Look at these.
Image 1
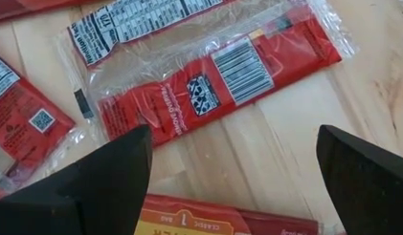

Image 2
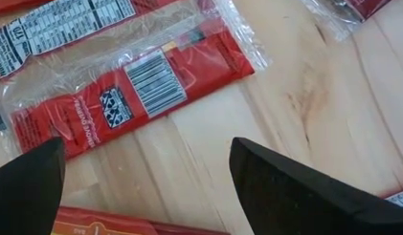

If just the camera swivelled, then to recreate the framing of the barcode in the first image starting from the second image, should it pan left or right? left
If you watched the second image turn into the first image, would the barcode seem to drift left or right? right
